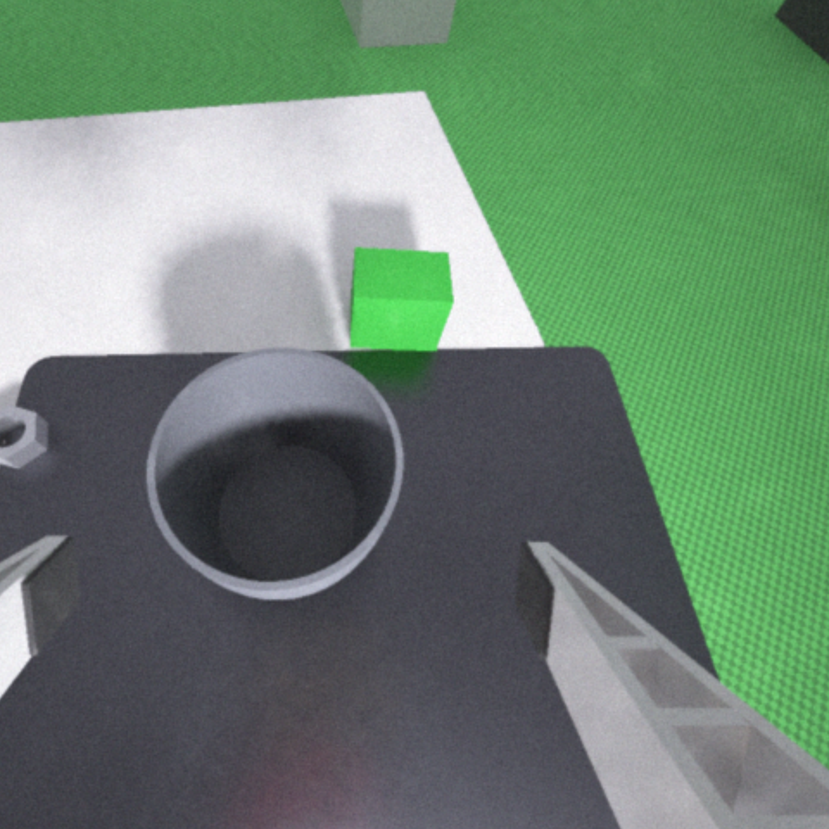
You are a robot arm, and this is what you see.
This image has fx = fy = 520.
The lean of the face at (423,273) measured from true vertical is 90°.
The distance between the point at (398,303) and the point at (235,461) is 4.5 in.
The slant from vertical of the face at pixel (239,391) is 2°.
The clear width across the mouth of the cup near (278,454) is 3.3 in.
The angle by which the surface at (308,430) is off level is 76°.
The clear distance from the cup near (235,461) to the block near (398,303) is 2.3 in.
